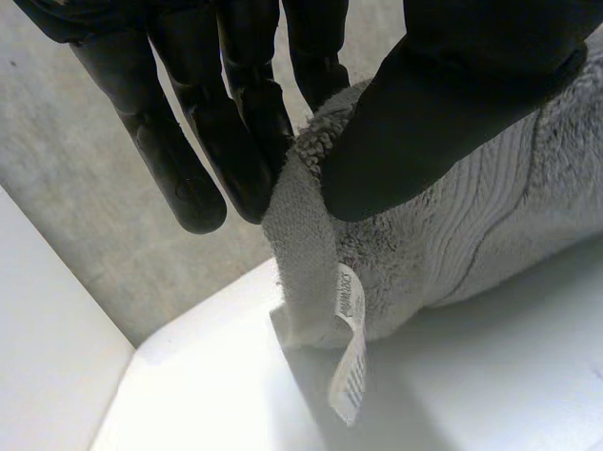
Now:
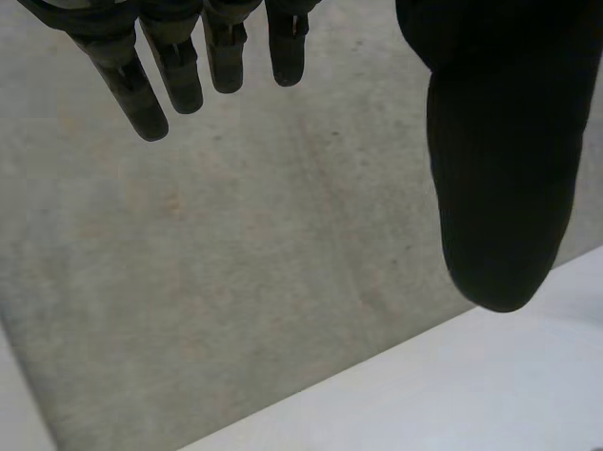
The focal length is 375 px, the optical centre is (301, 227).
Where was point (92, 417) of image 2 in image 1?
[125, 274]
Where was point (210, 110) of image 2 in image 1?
out of view
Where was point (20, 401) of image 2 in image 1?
[50, 261]
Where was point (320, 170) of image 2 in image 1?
out of view
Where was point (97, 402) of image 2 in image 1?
[126, 260]
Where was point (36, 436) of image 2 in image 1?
[76, 291]
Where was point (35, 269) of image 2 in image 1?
[25, 132]
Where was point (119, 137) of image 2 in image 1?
out of view
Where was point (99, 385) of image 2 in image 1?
[124, 243]
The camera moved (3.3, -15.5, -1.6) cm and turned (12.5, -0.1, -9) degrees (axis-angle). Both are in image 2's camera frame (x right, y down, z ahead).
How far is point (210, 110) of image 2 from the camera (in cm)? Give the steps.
Match in image 1: out of view, so can't triangulate
Depth ≈ 66.4 cm
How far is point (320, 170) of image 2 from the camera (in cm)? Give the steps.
Match in image 1: out of view, so can't triangulate
Depth ≈ 70.1 cm
